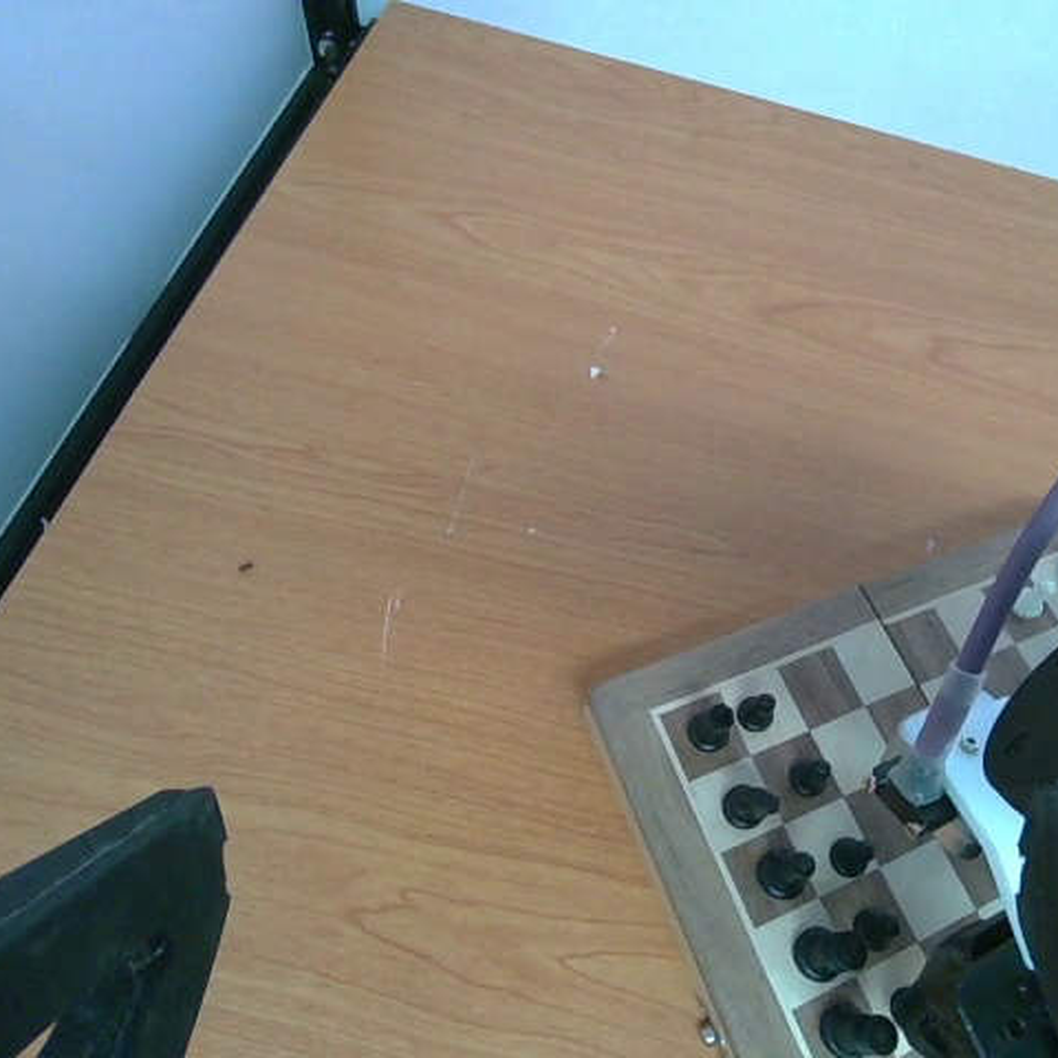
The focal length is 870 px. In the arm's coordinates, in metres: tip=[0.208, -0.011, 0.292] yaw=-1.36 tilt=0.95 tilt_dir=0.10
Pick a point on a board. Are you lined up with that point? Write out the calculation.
Board: at (854, 662)
Spot straight below the gripper: (525, 963)
Gap right in the picture: about 0.142 m
Gap up in the picture: about 0.124 m
Picture right, in the arm's axes = (cos(yaw), sin(yaw)) = (cos(-1.36), sin(-1.36)) = (0.209, -0.978)
Picture up, in the arm's axes = (-sin(yaw), cos(yaw)) = (0.978, 0.209)
Move = gap right * picture right + gap up * picture up = 0.142 * (0.209, -0.978) + 0.124 * (0.978, 0.209) = (0.151, -0.113) m
Goal = tip + move = (0.208, -0.011) + (0.151, -0.113) = (0.359, -0.124) m
Distance to move = sqrt(0.151^2 + (-0.113)^2) = 0.189 m
Lined up (within 0.02 m)? 0.189 >= 0.02, so no
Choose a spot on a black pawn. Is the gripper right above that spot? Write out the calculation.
Black pawn: at (854, 1023)
Spot straight below the gripper: (525, 963)
Gap right in the picture: about 0.119 m
Gap up in the picture: about -0.020 m
Picture right, in the arm's axes = (cos(yaw), sin(yaw)) = (cos(-1.36), sin(-1.36)) = (0.209, -0.978)
Picture up, in the arm's axes = (-sin(yaw), cos(yaw)) = (0.978, 0.209)
Move = gap right * picture right + gap up * picture up = 0.119 * (0.209, -0.978) + (-0.020) * (0.978, 0.209) = (0.005, -0.121) m
Goal = tip + move = (0.208, -0.011) + (0.005, -0.121) = (0.213, -0.132) m
Distance to move = sqrt(0.005^2 + (-0.121)^2) = 0.121 m
Lined up (within 0.02 m)? 0.121 >= 0.02, so no
